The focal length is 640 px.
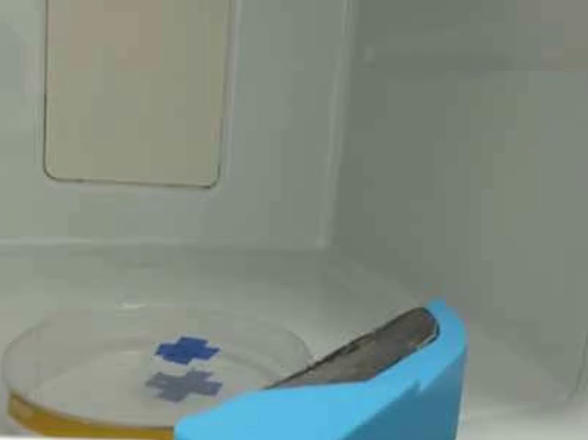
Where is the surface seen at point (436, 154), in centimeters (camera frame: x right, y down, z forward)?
(7.5, -3.5, 33.2)

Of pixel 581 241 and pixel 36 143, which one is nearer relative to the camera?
pixel 581 241

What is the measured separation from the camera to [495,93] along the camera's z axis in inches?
11.48

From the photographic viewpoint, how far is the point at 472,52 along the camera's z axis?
0.310 m

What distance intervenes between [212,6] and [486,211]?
20.4cm

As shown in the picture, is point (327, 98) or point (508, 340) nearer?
point (508, 340)

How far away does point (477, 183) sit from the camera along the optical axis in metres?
0.299

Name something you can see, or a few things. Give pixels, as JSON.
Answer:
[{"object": "clear round petri dish", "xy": [102, 366]}]

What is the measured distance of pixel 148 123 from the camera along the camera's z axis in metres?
0.386

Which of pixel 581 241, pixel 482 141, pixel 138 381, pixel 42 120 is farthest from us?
pixel 42 120

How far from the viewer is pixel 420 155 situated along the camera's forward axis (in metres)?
0.345

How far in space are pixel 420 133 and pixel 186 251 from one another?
0.503 feet

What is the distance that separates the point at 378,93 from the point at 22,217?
214mm

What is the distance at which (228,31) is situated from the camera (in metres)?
0.390

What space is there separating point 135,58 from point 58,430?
259 millimetres

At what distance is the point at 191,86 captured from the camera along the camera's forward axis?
389mm

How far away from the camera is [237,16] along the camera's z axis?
39.1 centimetres

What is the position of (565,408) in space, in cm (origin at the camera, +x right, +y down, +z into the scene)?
(9.9, 6.9, 22.7)
